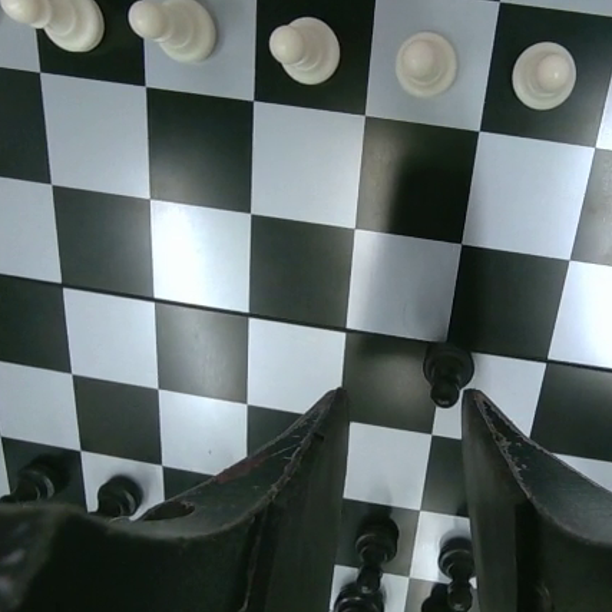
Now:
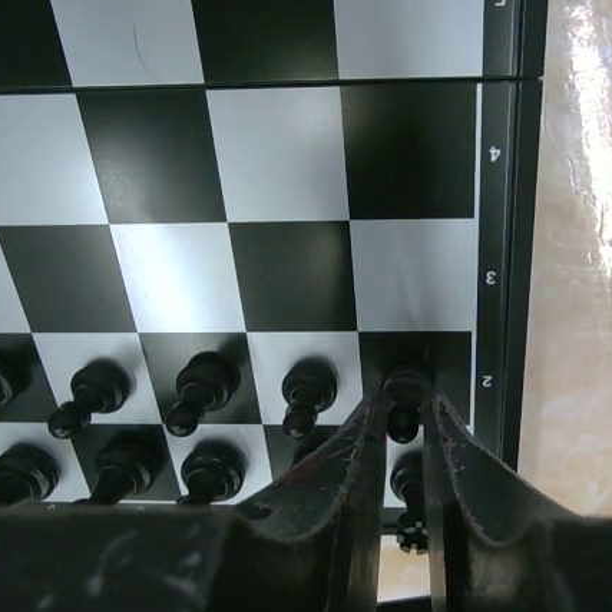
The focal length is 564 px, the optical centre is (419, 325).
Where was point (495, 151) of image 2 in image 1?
out of view
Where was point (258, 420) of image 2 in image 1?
[406, 575]
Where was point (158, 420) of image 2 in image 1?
hidden
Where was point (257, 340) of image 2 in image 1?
[426, 518]
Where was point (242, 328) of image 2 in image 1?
[417, 508]
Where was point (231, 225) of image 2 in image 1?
[433, 438]
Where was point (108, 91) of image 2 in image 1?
[370, 335]
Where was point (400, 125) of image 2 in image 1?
[583, 395]
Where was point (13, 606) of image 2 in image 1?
on the gripper
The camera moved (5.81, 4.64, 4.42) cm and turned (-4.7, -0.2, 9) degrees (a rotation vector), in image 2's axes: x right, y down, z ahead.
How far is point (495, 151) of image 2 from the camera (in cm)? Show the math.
In image 1: out of view, so can't triangulate
Estimated depth ≈ 13.4 cm
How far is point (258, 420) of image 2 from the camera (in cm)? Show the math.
In image 1: (406, 575)
Lens distortion: small
Without the rotation = (406, 575) rotated by (4.7, 0.2, -9) degrees = (443, 521)
Disparity in x = 443 - 258 = 185 px
Pixels from centre = 443 - 419 = 24 px
Depth = (focal length × move right - pixels from centre × move ahead) / disparity = (564 × 5.81 - 24 × 4.42) / 185 = (3276.84 - 106.08) / 185 = 3170.76 / 185 = 17.1 cm
